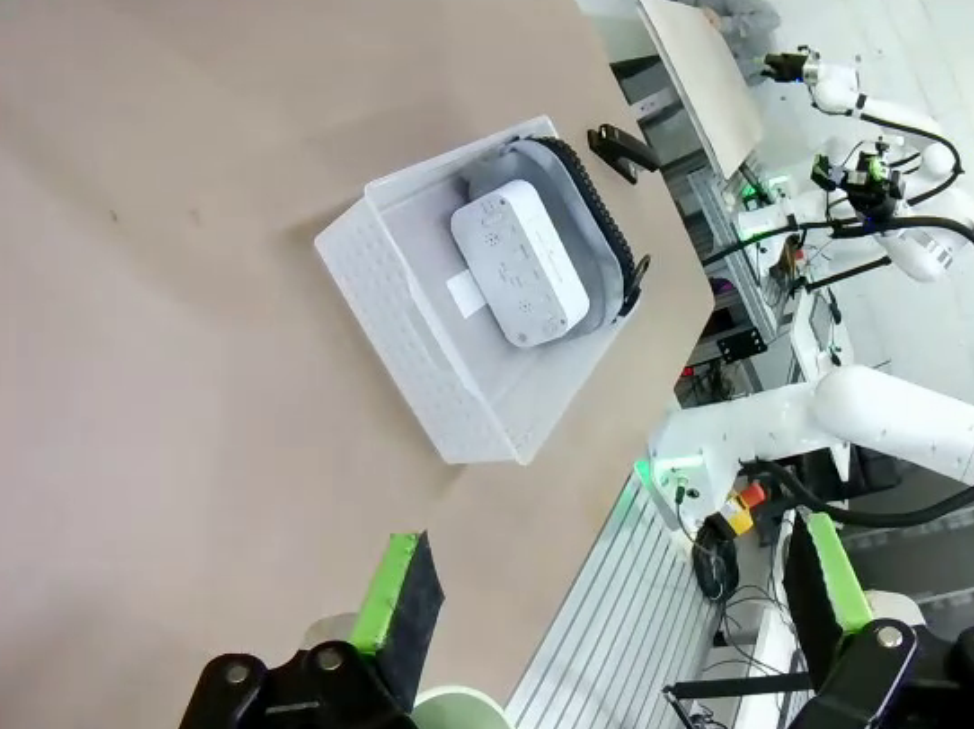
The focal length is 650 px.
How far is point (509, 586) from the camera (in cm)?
50.0
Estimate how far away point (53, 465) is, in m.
0.243
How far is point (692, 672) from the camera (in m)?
1.003
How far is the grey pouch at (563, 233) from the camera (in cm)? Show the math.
Physical size ≈ 18.4 cm
Edges: (504, 146), (619, 315)
Size in pixels = √((619 − 504)² + (315 − 146)²) = 204 px
Distance = focal length × physical size ÷ size in pixels = 650 × 18.4 ÷ 204 = 58.6 cm
